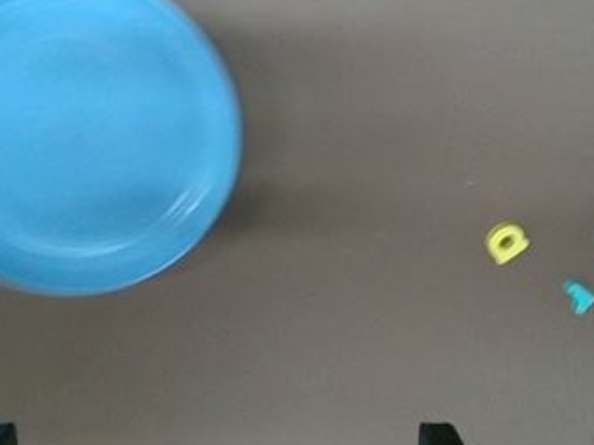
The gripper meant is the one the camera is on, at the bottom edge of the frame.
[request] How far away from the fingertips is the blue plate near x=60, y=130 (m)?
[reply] Approximately 0.284 meters
